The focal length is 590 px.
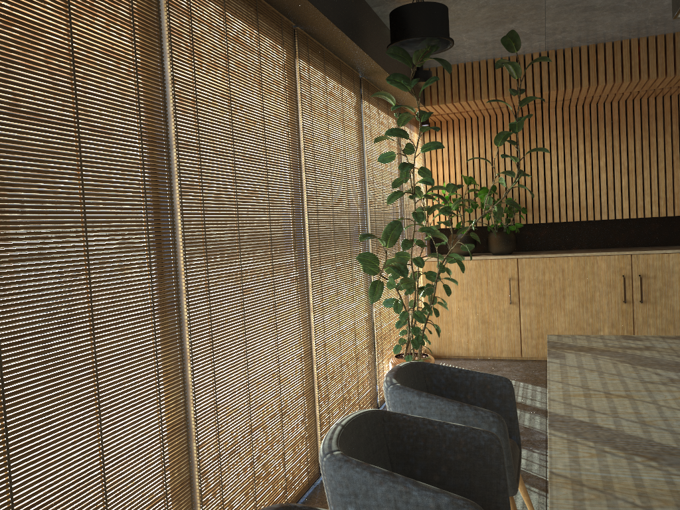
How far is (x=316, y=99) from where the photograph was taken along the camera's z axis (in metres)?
4.22

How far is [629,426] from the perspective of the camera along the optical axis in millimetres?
2162

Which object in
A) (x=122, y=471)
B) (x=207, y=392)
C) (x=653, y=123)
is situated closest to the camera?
(x=122, y=471)

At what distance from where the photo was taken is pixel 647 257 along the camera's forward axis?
21.7 ft

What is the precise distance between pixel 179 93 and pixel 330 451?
5.46 feet

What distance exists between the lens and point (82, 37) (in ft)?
6.82

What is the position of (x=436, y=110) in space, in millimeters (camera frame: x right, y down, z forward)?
(1175, -1756, 7160)

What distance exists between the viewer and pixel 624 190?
7.19 m

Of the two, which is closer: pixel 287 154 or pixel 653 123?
pixel 287 154

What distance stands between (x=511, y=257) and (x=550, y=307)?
0.75m

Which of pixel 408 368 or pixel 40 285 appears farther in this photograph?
pixel 408 368

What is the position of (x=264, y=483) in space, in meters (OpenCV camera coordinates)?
(-0.42, 1.26, 3.25)

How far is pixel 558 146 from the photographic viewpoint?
7404 mm

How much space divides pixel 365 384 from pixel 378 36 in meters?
2.96

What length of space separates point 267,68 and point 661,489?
287 cm

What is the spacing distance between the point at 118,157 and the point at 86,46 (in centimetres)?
40

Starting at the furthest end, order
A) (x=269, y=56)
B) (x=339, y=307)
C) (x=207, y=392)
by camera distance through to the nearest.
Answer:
(x=339, y=307), (x=269, y=56), (x=207, y=392)

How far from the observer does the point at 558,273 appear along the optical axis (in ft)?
22.7

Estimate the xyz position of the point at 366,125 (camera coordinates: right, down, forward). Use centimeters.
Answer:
(24, -118, 539)

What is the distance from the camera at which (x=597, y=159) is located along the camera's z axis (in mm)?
7266

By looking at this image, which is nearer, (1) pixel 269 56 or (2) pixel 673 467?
(2) pixel 673 467

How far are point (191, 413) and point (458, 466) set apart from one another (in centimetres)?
120

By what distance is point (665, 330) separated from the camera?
659cm
